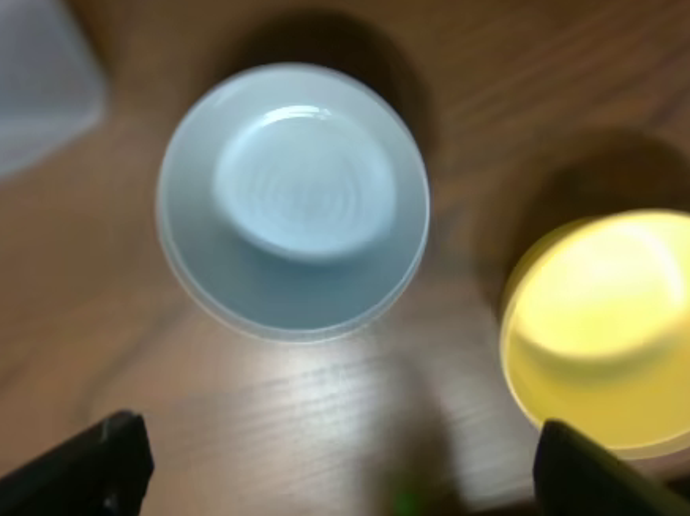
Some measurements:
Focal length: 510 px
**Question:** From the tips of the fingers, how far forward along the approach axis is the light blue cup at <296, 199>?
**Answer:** Approx. 188 millimetres.

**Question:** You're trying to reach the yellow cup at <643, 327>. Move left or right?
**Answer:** The yellow cup at <643, 327>? right.

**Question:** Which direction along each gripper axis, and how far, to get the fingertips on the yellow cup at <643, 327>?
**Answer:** The gripper should go 164 millimetres to the right, 70 millimetres down and 165 millimetres forward.

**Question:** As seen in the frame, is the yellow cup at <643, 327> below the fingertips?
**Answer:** No.

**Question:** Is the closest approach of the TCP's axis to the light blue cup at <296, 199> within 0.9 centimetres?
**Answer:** No.

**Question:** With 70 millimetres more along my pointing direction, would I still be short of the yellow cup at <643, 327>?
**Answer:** Yes.

